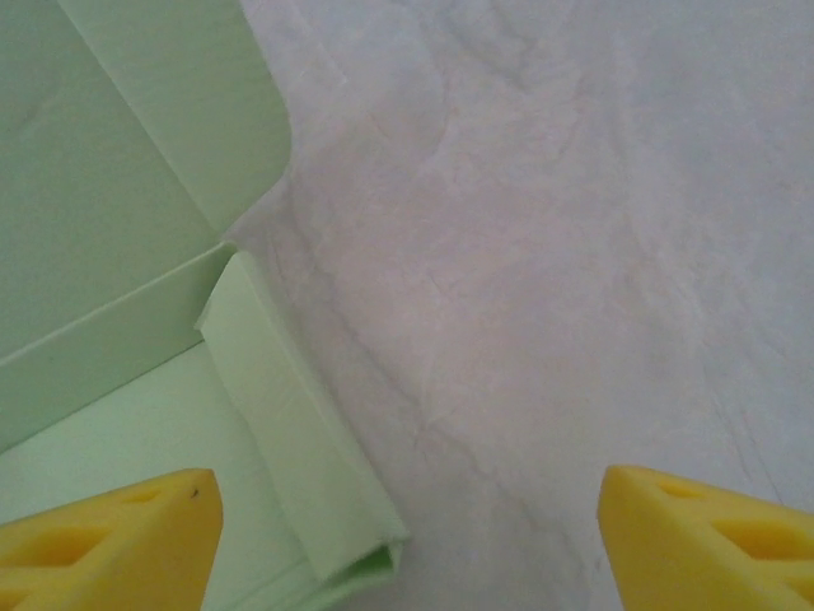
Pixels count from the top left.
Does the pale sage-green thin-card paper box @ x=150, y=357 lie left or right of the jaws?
left

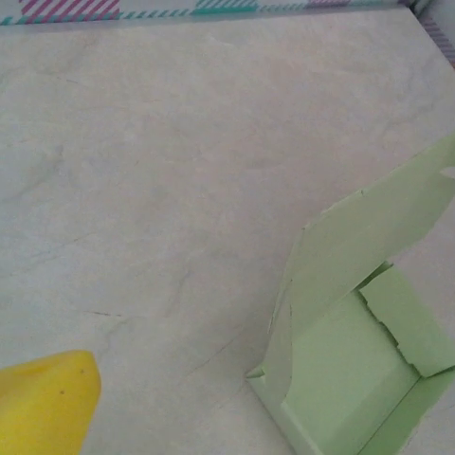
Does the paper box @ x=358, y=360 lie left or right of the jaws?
right

